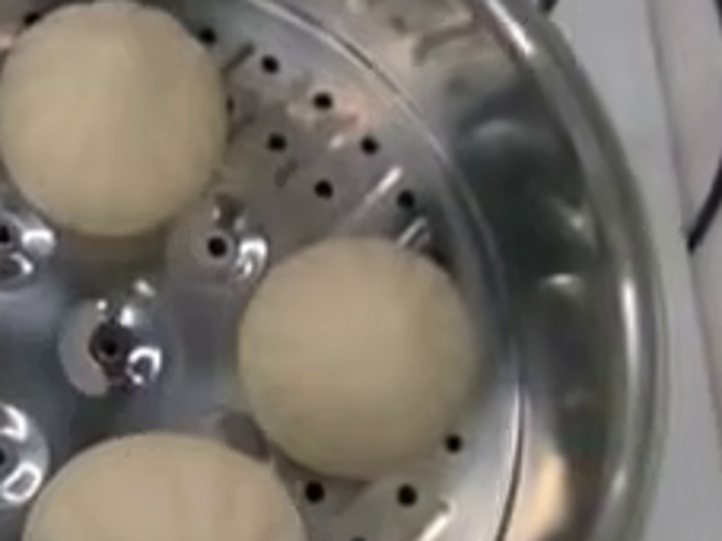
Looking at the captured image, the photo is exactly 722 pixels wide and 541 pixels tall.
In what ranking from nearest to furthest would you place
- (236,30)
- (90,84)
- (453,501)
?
1. (90,84)
2. (453,501)
3. (236,30)

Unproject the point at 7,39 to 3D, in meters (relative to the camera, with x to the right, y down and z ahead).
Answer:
(-0.121, -0.080, 0.354)

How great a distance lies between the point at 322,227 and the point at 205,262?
43 millimetres

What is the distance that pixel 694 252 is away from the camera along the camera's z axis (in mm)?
601

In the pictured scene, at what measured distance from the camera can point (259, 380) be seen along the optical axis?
0.316 metres

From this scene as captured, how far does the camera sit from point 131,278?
341 mm

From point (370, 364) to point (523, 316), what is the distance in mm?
66

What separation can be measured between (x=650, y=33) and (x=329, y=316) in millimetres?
396

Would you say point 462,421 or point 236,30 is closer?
point 462,421

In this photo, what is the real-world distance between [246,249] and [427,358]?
79 millimetres

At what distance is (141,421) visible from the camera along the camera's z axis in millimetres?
326

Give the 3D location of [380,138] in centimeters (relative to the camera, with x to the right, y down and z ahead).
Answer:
(0.5, -4.5, 38.1)

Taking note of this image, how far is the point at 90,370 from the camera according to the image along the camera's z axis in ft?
1.071

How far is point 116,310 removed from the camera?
1.103 feet

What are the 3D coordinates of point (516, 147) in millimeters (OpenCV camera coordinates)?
(46, -37, 349)

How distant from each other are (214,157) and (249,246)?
0.036 metres

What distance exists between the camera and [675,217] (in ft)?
1.998

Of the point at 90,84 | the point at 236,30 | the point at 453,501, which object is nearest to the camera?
the point at 90,84

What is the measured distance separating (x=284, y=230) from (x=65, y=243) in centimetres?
7.5

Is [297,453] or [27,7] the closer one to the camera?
[297,453]

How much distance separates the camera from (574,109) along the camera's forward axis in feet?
1.091

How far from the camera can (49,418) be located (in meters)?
0.317

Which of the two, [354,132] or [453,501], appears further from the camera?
[354,132]
